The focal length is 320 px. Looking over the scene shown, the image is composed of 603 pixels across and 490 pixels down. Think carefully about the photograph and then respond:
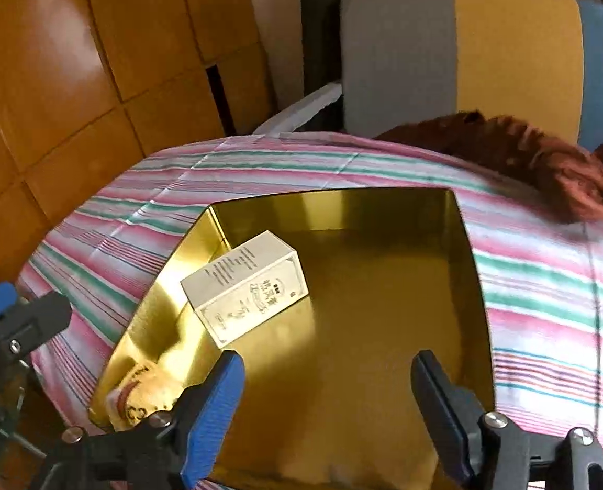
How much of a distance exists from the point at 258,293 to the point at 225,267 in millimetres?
38

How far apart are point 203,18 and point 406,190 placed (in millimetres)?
1161

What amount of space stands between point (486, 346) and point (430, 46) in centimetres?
91.0

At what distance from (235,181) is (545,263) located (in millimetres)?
460

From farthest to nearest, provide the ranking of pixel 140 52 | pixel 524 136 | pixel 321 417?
pixel 140 52 > pixel 524 136 > pixel 321 417

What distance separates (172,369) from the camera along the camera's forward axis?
0.27 metres

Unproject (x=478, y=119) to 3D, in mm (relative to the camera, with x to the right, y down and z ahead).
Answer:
(322, -242, 501)

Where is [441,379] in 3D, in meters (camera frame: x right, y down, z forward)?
(0.044, 0.042, 0.089)

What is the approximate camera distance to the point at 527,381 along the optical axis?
178 mm

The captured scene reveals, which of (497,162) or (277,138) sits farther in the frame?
(277,138)

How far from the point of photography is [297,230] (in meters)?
0.37

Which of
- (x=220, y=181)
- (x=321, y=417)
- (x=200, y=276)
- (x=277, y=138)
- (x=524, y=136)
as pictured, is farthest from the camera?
(x=277, y=138)

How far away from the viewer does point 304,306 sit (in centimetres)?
28.9

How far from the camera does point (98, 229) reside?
1.786ft

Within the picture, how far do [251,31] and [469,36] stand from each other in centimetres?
93.7

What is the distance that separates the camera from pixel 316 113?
950mm

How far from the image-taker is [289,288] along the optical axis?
28.2 centimetres

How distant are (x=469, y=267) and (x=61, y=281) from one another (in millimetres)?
589

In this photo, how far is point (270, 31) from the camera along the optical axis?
1235 mm

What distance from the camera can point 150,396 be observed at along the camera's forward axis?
19.0cm

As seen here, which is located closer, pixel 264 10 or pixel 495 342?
pixel 495 342

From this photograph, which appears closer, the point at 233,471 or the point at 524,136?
the point at 233,471

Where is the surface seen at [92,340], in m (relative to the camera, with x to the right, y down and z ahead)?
(-0.256, 0.109, 0.319)
